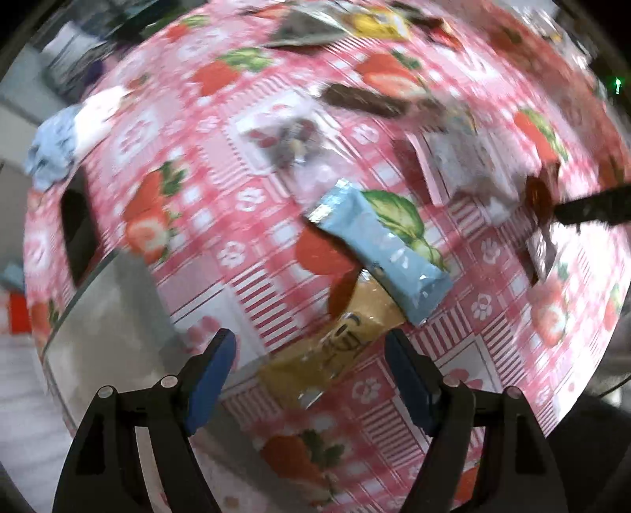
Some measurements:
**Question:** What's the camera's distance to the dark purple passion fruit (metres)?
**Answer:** I don't see the dark purple passion fruit anywhere in the frame.

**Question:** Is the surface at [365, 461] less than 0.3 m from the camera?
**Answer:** yep

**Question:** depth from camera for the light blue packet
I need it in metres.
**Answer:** approximately 0.149 m

